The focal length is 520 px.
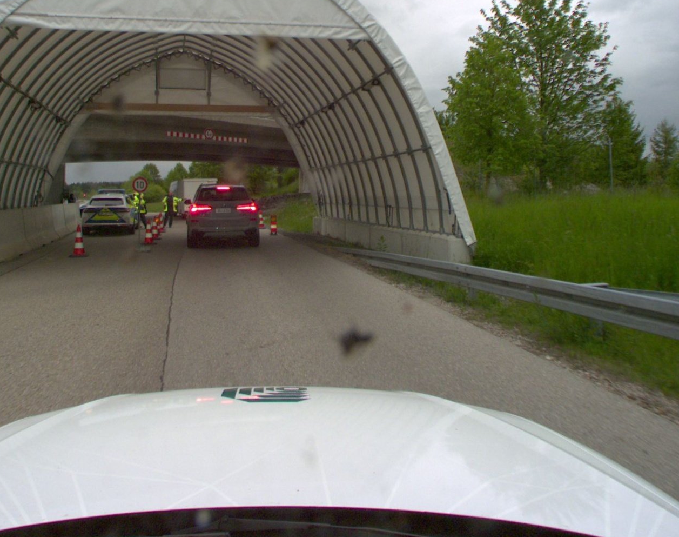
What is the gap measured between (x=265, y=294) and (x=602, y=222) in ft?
18.5

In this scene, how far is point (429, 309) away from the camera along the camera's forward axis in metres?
6.93

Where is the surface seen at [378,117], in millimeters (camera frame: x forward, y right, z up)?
(12598, 880, 3614)

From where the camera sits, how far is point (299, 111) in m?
17.4

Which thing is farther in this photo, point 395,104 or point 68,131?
point 68,131

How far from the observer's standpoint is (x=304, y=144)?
19.4 metres

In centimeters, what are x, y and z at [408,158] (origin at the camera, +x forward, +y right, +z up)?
(1223, 152, 251)

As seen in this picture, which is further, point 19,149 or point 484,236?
point 19,149

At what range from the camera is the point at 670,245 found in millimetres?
7413

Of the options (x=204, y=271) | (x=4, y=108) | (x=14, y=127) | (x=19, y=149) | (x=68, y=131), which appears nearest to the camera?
(x=204, y=271)

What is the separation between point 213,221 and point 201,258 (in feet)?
5.62

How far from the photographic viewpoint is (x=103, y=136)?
2659cm

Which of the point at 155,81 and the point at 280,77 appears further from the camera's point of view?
the point at 155,81

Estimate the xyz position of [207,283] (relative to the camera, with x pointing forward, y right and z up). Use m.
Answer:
(8.61, -2.24, -0.24)

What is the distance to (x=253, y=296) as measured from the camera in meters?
7.54

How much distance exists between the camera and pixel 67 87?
14186 mm

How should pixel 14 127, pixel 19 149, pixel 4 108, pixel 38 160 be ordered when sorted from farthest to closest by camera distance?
pixel 38 160, pixel 19 149, pixel 14 127, pixel 4 108

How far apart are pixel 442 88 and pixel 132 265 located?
1526 cm

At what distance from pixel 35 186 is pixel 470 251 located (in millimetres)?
14083

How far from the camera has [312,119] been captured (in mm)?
16746

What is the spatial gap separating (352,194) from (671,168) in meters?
8.78

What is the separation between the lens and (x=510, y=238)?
1074 centimetres

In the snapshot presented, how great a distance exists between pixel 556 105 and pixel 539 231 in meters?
15.9
